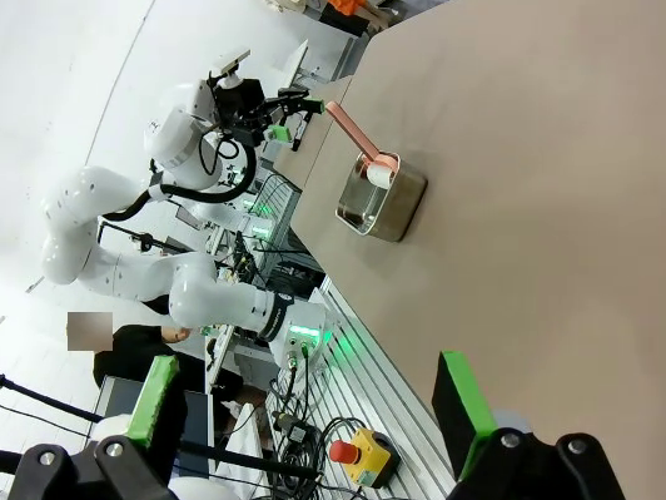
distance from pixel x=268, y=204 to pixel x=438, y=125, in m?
2.05 meters.

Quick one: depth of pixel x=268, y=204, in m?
2.64 meters.

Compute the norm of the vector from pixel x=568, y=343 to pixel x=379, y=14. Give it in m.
4.02 meters.

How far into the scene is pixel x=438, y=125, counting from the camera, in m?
0.66 meters.

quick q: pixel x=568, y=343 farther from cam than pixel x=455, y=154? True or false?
False.

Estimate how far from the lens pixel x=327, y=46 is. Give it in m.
4.22 meters.

